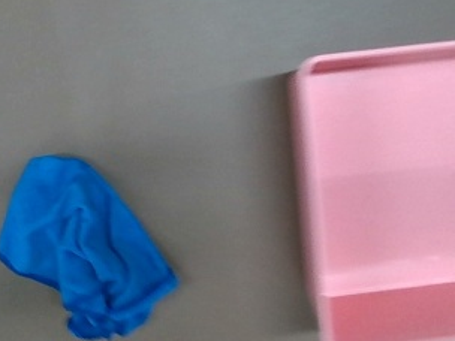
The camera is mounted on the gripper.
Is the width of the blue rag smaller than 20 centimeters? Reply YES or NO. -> YES.
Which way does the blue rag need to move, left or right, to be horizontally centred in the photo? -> Right.
